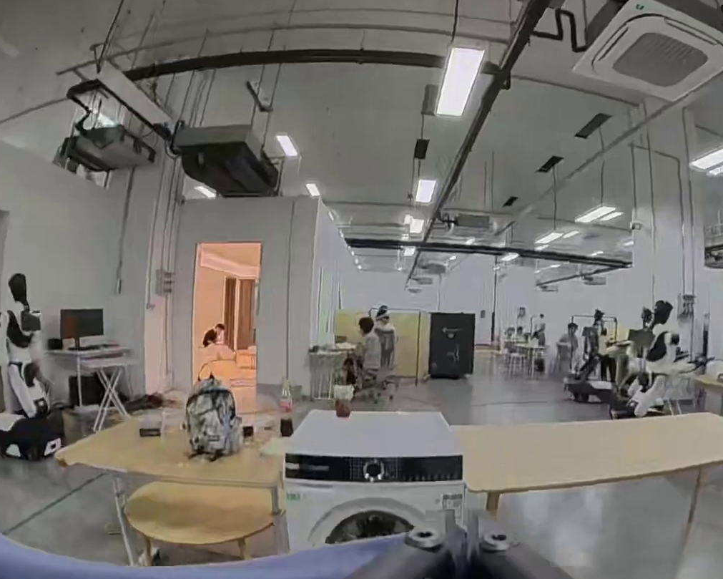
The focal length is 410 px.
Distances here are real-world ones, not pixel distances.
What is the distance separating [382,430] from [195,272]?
5.717m

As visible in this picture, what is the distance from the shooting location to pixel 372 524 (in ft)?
3.947

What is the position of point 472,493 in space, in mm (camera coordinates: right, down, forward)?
(342, 668, 1181)

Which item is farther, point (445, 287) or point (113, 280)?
point (445, 287)

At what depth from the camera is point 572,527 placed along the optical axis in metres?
2.024

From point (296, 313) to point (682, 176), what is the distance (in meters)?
6.713

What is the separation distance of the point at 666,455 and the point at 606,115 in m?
6.976

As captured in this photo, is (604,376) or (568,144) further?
(568,144)

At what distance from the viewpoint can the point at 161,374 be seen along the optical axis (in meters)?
5.885

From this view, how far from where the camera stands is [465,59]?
3.019m

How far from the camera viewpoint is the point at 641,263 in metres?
5.509

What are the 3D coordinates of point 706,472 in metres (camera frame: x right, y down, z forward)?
(2.965, 1.575, 2.391)

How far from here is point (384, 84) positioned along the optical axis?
21.273 feet

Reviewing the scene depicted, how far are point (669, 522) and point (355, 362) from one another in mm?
4953

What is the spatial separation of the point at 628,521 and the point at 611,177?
261.38 inches

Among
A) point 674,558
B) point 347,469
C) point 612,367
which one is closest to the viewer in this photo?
point 347,469

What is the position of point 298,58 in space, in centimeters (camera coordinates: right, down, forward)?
(-70.4, -221.4, 358.0)

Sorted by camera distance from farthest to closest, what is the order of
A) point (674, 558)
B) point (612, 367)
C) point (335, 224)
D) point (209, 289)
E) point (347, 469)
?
point (335, 224), point (209, 289), point (612, 367), point (674, 558), point (347, 469)

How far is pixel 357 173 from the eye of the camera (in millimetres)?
8907

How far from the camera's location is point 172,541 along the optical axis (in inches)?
49.87

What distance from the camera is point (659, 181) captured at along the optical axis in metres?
5.257

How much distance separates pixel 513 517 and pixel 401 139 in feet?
25.189
